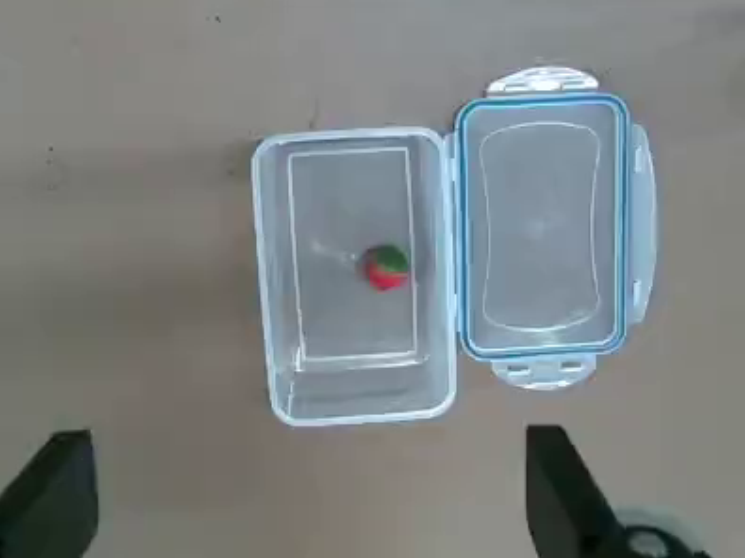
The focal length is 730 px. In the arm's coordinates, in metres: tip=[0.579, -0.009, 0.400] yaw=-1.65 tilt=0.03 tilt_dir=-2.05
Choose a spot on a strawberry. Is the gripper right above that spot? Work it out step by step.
Strawberry: at (383, 266)
Spot straight below the gripper: (331, 182)
Error right in the picture ≈ 0.038 m
Error up in the picture ≈ -0.061 m
Picture right, in the arm's axes = (cos(yaw), sin(yaw)) = (cos(-1.65), sin(-1.65)) = (-0.079, -0.997)
Picture up, in the arm's axes = (-sin(yaw), cos(yaw)) = (0.997, -0.079)
Move = error right × picture right + error up × picture up = 0.038 × (-0.079, -0.997) + (-0.061) × (0.997, -0.079) = (-0.064, -0.033) m
New position = tip + move = (0.579, -0.009) + (-0.064, -0.033) = (0.515, -0.042) m
Length of the move = √((-0.064)² + (-0.033)²) = 0.072 m
Lined up (within 0.02 m)? 0.072 ≥ 0.02, so no
